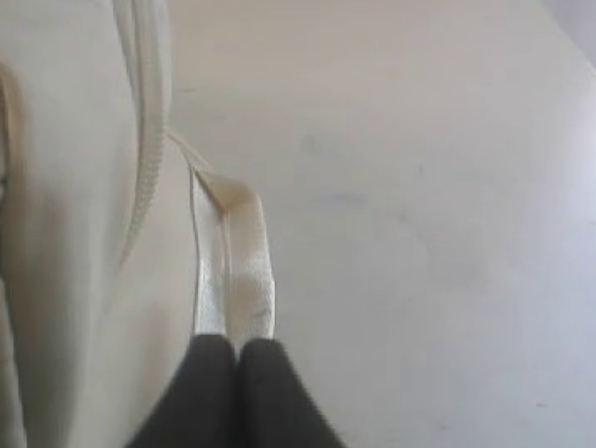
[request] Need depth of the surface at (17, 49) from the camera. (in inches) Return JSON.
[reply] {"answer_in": 5.7}
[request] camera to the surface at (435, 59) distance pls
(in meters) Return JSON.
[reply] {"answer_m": 0.551}
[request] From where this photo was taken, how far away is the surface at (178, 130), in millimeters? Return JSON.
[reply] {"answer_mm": 457}
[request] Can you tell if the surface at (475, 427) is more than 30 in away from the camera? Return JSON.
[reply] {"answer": false}
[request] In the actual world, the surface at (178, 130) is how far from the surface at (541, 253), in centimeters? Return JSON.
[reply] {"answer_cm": 20.1}
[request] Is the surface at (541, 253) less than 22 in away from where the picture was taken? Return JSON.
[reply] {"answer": true}
